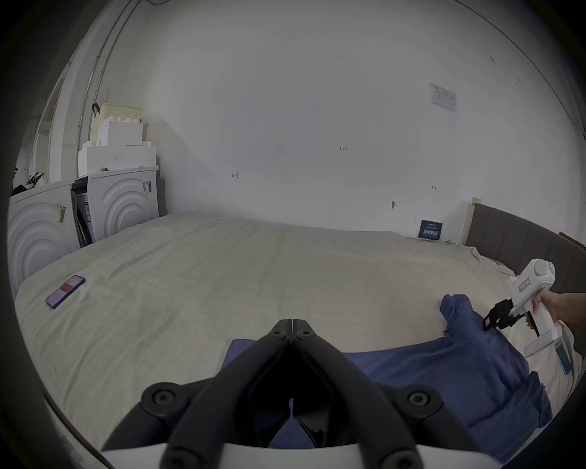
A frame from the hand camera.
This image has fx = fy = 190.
Input: Who's farther from the camera here, the surface at (427, 264) or the surface at (359, 115)? Reply in plain English.
Output: Between the surface at (359, 115) and the surface at (427, 264), the one that lies farther from the camera is the surface at (359, 115).
Input: distance from camera to the surface at (390, 187)? Use metres. No need to be exact. Reply in plain English.
Output: In this image, the depth of the surface at (390, 187) is roughly 0.97 meters.
Input: From where the camera stands, is the surface at (339, 182) or the surface at (399, 269) closer? Reply in plain English.
Output: The surface at (339, 182) and the surface at (399, 269) differ in depth, and the closer of them is the surface at (399, 269).
Input: what is distance of the surface at (237, 144) to the camera
Use metres. No need to be exact. Reply in plain English.
Output: The z-distance from the camera to the surface at (237, 144) is 1.03 meters.
